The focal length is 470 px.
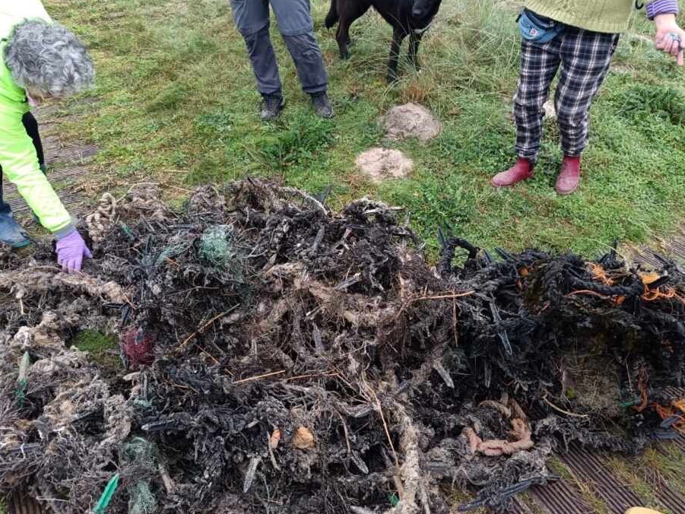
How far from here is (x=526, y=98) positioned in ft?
10.0

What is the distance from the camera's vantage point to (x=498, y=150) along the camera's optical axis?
3752 millimetres

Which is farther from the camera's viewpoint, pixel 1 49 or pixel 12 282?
pixel 12 282

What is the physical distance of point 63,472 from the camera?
5.69ft

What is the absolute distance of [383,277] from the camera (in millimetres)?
2185

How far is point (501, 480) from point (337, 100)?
11.1 ft

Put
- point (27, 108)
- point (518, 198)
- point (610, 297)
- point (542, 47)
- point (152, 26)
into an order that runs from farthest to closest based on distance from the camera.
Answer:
1. point (152, 26)
2. point (518, 198)
3. point (542, 47)
4. point (27, 108)
5. point (610, 297)

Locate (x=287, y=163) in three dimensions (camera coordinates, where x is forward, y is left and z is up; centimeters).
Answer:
(367, 43, 73)

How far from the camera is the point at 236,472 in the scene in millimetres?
1796

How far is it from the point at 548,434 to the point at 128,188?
10.3 ft

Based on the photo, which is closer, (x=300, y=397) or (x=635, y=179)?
(x=300, y=397)

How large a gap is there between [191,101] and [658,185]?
3.90 m

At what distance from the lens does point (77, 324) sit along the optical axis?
7.56 feet

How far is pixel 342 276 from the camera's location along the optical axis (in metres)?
2.15

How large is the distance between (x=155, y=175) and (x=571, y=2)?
9.64 feet

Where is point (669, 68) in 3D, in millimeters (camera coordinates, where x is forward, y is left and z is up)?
(4762, -3252, 1871)

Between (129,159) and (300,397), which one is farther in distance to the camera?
(129,159)

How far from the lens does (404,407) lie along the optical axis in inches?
77.1

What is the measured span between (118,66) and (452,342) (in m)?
4.59

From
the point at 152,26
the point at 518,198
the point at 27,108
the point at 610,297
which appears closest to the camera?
the point at 610,297

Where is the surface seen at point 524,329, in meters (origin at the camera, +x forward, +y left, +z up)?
(1.98, -0.76, -0.30)

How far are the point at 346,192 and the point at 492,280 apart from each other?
4.99ft

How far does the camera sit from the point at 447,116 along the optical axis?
4.12m
